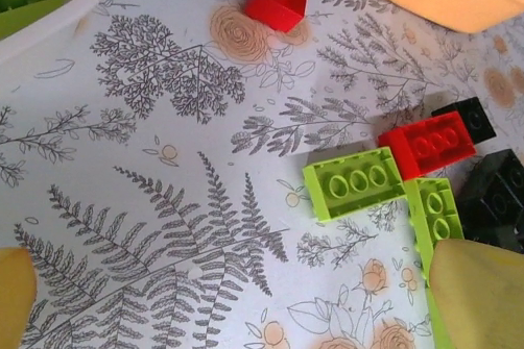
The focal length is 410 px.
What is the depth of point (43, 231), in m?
0.165
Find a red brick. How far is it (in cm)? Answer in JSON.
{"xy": [426, 145], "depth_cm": 25.6}
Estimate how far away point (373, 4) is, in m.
0.320
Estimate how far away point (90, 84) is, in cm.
19.6
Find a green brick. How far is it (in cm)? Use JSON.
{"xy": [353, 181], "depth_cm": 23.5}
